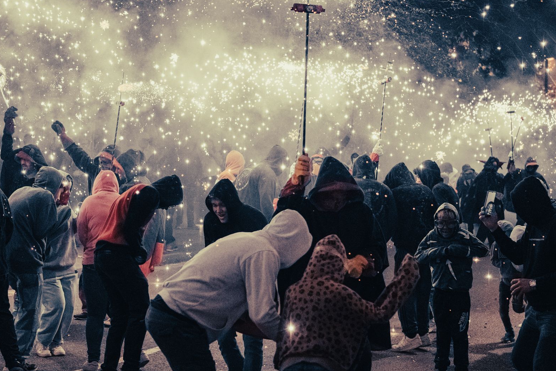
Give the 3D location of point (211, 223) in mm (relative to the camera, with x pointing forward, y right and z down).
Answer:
(4956, -505, 292)

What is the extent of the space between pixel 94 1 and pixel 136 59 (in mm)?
1858

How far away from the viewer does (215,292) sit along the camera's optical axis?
10.6 ft

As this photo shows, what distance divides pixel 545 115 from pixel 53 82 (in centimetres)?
2648

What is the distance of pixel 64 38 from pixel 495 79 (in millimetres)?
18957

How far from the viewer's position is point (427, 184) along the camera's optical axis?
7.97 meters

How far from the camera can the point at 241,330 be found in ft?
11.3

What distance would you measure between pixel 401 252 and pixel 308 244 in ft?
12.8

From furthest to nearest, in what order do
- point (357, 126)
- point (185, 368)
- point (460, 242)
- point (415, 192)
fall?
1. point (357, 126)
2. point (415, 192)
3. point (460, 242)
4. point (185, 368)

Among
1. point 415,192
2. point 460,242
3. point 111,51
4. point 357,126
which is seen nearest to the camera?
point 460,242

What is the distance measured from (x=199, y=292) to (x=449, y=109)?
2683 centimetres

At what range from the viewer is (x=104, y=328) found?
282 inches

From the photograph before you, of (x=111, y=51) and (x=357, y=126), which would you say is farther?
(x=357, y=126)

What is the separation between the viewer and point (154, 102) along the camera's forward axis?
18122 millimetres

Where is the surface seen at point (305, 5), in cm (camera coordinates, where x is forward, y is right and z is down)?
(685, 29, -188)

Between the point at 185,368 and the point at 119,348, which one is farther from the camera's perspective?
the point at 119,348

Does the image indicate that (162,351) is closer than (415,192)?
Yes

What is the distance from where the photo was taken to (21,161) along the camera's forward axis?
7.22 metres

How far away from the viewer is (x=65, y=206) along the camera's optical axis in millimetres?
6325

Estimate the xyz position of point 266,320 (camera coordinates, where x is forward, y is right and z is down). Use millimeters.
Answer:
(3082, -56, 642)

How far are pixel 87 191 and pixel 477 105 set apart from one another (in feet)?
65.6

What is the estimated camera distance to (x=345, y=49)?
22.9 metres

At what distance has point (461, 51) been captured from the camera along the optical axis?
26.6m
